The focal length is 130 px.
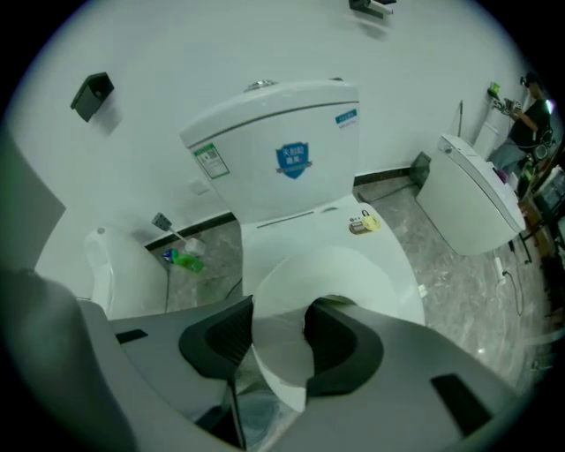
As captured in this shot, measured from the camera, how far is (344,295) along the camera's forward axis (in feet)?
0.268

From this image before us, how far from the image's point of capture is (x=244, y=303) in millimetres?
85

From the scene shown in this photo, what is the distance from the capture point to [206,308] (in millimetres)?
68

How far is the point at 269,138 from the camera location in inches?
8.32

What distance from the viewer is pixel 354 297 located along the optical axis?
3.18 inches

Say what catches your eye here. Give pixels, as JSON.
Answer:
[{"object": "white toilet paper roll", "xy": [320, 275]}, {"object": "black holder", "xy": [90, 94]}]

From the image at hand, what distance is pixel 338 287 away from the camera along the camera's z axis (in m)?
0.083
